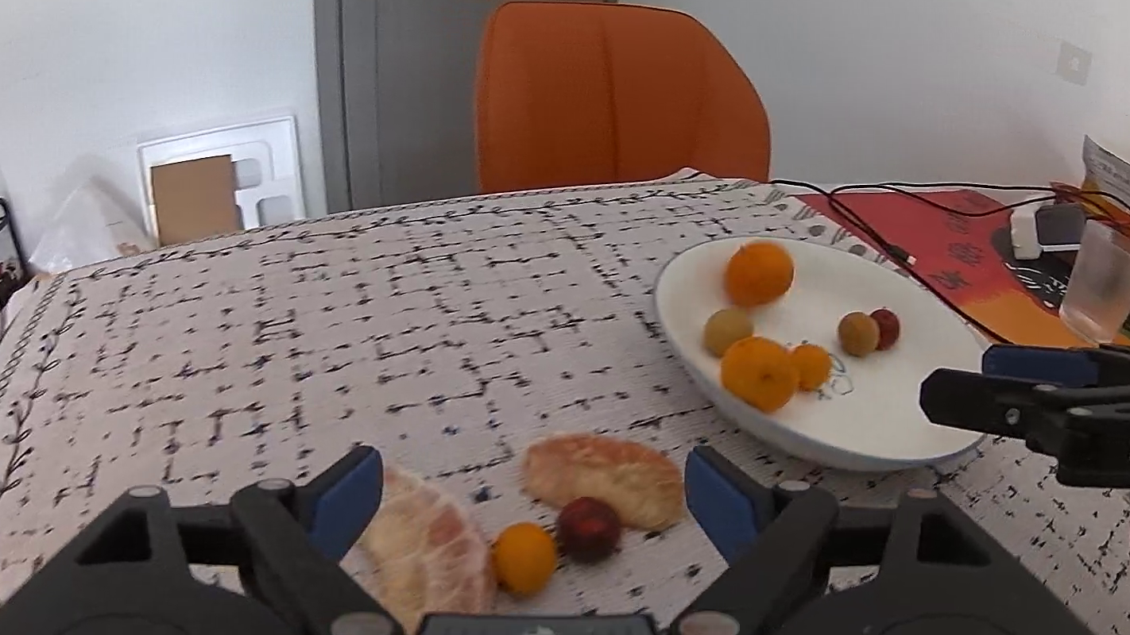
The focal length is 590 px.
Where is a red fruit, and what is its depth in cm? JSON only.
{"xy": [589, 529], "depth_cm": 20.5}
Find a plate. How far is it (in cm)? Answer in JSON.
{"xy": [862, 421], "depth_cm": 27.4}
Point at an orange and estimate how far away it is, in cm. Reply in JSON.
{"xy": [756, 367], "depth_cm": 25.8}
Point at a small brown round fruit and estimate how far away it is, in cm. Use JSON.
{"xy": [858, 332], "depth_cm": 31.4}
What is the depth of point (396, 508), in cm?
20.8
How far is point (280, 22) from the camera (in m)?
1.32
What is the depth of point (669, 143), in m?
0.84
